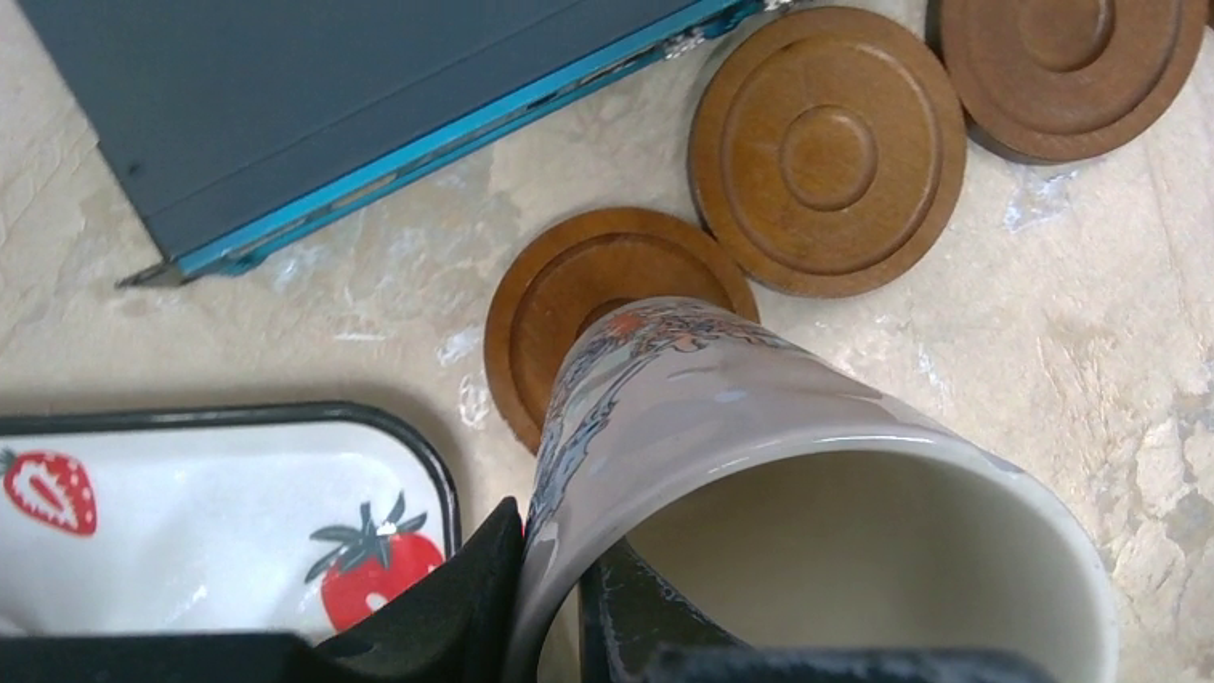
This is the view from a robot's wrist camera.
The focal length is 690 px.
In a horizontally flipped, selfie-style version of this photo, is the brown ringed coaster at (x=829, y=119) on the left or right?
left
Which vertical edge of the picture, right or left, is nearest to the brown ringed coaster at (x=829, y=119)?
right
